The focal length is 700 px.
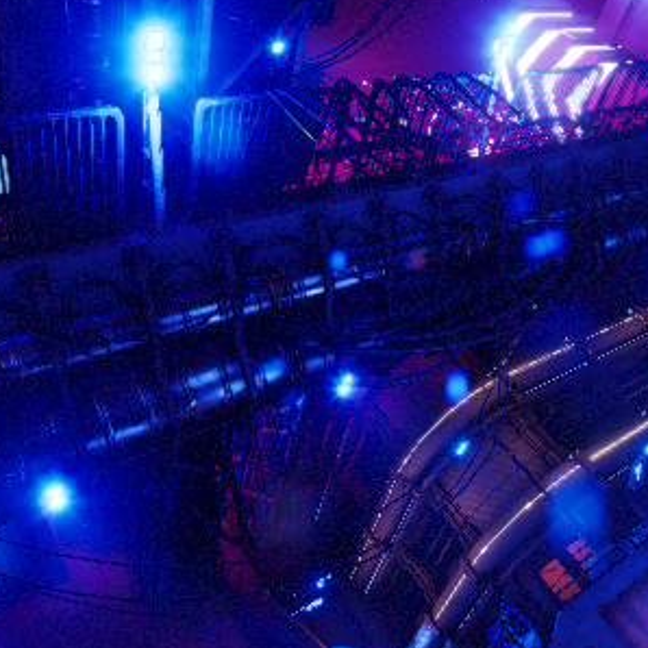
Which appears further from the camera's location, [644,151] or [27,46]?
[644,151]

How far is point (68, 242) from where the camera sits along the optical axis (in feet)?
36.6

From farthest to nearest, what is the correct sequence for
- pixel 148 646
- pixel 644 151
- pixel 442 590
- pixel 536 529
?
pixel 442 590 → pixel 148 646 → pixel 536 529 → pixel 644 151

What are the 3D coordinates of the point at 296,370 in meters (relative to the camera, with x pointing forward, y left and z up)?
(12.89, 0.44, -0.86)

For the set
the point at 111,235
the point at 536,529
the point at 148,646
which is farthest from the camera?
the point at 148,646

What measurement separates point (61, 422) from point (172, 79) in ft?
21.2

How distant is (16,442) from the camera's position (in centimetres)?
1088

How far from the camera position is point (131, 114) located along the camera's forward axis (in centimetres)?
1594

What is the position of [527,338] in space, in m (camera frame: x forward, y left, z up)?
(32.03, -9.70, -0.69)

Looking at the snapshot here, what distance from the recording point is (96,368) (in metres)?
11.7

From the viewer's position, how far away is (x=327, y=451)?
31.3m

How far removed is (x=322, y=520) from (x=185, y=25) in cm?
2974

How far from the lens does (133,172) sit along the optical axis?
1692cm

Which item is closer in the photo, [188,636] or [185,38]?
[185,38]

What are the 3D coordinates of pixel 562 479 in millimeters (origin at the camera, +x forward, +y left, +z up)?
(25070, -8894, -5770)

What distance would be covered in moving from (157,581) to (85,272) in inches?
672

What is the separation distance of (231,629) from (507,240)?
771 inches

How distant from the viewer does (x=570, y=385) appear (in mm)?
30048

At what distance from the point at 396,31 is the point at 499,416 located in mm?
48847

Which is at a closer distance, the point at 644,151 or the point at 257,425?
the point at 644,151

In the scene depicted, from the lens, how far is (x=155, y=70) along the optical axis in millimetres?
10190

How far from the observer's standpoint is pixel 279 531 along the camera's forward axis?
3468cm

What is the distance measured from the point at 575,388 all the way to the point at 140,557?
1917cm
